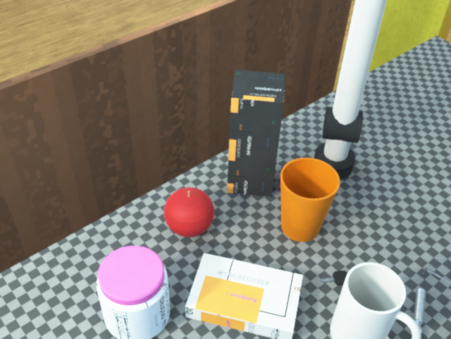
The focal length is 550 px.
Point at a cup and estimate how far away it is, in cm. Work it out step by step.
Location: (309, 184)
Opposite edges: (310, 158), (310, 240)
Span in pixels = 240 - 158 = 82 px
Physical span: about 12.6 cm
Distance = focal length * physical span / span in pixels = 550 * 12.6 / 82 = 84.5 cm
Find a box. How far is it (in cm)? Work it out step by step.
Location: (244, 296)
Opposite edges: (192, 285), (297, 308)
Span in pixels = sqrt((297 - 192)^2 + (308 - 285)^2) = 107 px
Physical span: about 14.4 cm
Distance = focal length * physical span / span in pixels = 550 * 14.4 / 107 = 74.0 cm
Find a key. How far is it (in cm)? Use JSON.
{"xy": [337, 277], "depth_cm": 79.1}
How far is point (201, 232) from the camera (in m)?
0.815
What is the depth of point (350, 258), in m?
0.821
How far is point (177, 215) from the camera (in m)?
0.795
